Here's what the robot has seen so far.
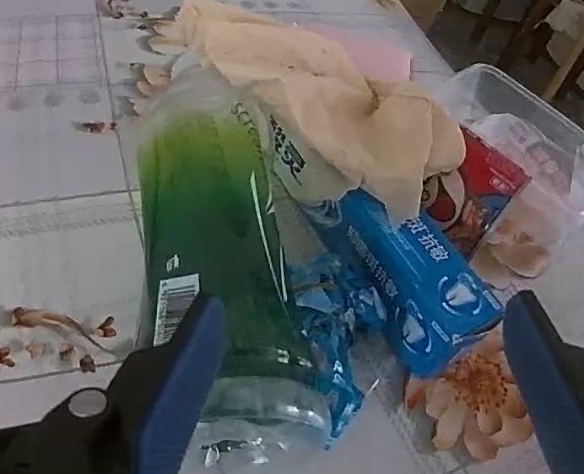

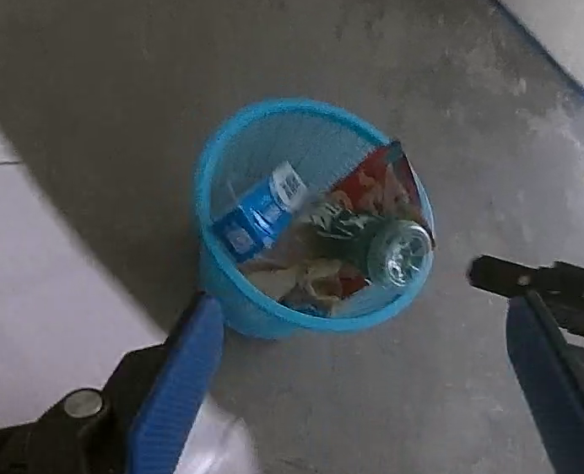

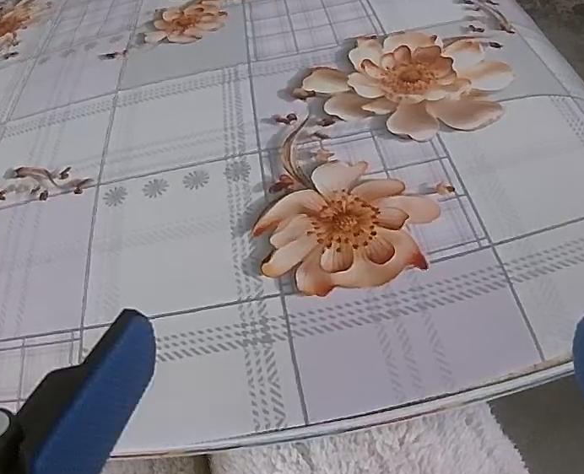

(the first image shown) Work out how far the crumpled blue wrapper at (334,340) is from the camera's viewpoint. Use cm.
20.3 cm

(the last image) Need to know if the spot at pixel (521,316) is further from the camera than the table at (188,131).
no

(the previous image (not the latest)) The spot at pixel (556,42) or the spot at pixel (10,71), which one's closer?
the spot at pixel (10,71)

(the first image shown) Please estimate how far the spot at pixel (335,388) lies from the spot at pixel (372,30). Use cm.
37.0 cm

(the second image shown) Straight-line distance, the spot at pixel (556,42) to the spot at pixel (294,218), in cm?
98.5 cm

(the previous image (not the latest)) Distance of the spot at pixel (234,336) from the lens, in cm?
62.8 cm

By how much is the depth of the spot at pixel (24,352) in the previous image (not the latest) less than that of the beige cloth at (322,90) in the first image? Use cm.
10.1 cm

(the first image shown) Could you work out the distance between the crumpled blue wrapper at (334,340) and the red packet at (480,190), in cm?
11.0 cm

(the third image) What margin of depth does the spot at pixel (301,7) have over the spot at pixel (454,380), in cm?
19.0 cm

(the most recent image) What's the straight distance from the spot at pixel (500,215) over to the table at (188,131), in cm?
18.5 cm

